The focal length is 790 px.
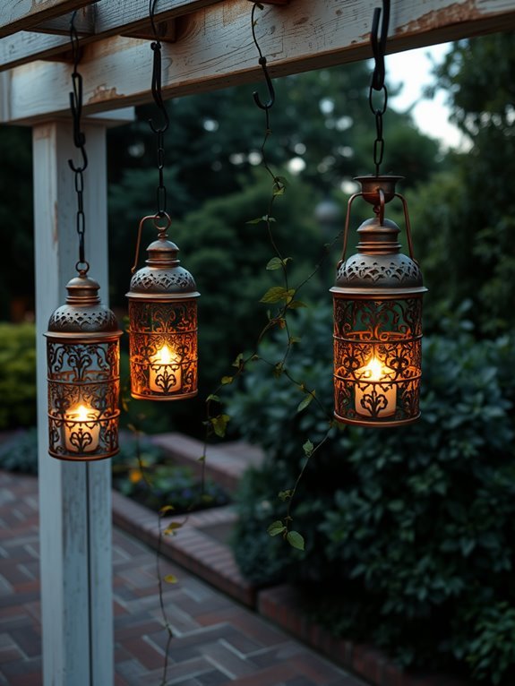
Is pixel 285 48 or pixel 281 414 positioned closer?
pixel 285 48

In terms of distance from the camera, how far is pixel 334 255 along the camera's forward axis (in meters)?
11.9

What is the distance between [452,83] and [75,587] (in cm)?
454

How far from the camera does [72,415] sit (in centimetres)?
199

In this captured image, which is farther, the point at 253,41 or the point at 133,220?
the point at 133,220

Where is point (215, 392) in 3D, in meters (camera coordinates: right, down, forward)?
(-0.12, 0.14, 2.26)

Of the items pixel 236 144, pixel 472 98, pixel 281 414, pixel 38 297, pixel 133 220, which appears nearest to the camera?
pixel 38 297

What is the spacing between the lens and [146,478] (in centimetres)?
275

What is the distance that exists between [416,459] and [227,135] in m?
9.87

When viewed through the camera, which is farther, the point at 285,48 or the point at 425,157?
the point at 425,157

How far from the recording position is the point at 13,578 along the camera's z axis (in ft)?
15.7

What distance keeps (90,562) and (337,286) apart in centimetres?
186

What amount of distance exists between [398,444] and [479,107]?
3.29 m

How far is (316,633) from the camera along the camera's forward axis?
12.7ft

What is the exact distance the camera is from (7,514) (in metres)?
5.90

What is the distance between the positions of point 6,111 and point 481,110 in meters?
3.90

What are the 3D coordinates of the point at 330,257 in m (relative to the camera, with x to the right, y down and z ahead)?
(1.10, -1.30, 12.00)

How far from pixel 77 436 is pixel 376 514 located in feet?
6.20

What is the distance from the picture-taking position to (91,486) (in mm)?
2992

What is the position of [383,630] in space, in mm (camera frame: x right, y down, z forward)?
(575, 1306, 3604)

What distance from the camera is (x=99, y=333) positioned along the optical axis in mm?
1955

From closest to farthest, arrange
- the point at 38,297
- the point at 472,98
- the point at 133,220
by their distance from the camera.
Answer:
the point at 38,297 → the point at 472,98 → the point at 133,220

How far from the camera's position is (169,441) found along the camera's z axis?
23.7 feet
